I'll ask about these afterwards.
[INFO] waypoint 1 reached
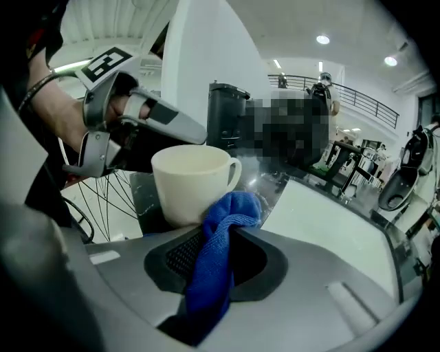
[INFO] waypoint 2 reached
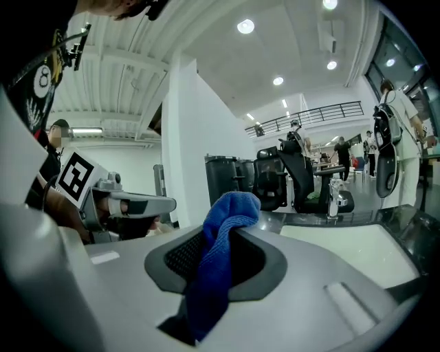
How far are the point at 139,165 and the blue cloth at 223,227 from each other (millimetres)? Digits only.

4515

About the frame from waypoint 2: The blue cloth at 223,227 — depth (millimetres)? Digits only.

80

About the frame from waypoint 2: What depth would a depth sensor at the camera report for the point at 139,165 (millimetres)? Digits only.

3372

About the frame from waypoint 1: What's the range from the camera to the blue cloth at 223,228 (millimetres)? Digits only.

79

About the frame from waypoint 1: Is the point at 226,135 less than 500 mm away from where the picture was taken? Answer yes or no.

No.

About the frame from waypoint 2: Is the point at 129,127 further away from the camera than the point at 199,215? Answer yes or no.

Yes.

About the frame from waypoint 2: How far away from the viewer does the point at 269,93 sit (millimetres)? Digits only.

4697

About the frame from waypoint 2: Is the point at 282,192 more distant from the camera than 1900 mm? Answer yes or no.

No.

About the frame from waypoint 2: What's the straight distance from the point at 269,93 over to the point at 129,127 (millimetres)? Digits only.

6829

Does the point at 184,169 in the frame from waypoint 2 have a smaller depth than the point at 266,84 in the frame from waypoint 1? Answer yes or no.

Yes.

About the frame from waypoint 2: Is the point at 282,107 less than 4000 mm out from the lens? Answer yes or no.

No.

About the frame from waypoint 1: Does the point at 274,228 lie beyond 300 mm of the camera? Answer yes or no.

No.

